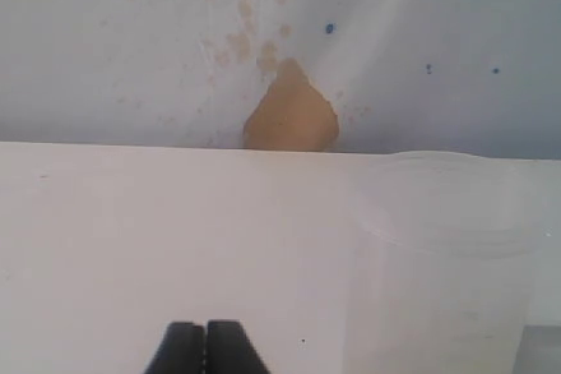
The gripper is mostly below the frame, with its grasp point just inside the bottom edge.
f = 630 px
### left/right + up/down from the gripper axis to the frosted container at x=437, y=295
right: 11.4 cm and down: 8.0 cm

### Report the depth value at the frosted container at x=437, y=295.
29.9 cm

